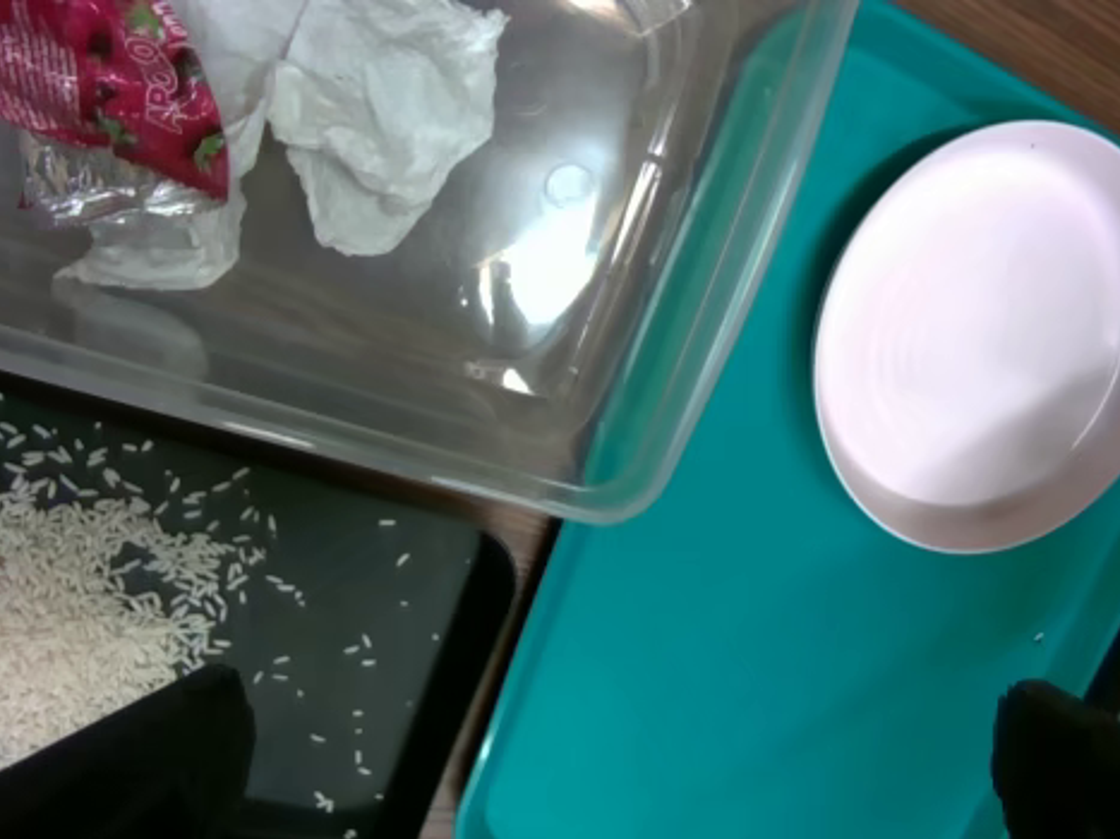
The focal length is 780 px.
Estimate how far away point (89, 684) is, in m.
0.292
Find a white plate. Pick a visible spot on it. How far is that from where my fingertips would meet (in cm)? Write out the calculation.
Where the fingertips would meet: at (617, 709), depth ≈ 9.5 cm
White plate: at (998, 339), depth ≈ 35.3 cm
Forward = object depth − fingertip depth = 35.3 − 9.5 = 25.8 cm
Right of the fingertips ≈ 17.1 cm
Down from the fingertips ≈ -7.7 cm
Distance = √(forward² + right² + down²) = √(25.8² + 17.1² + (-7.7)²) = 31.9 cm
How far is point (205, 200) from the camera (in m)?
0.224
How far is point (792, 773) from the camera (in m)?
0.392
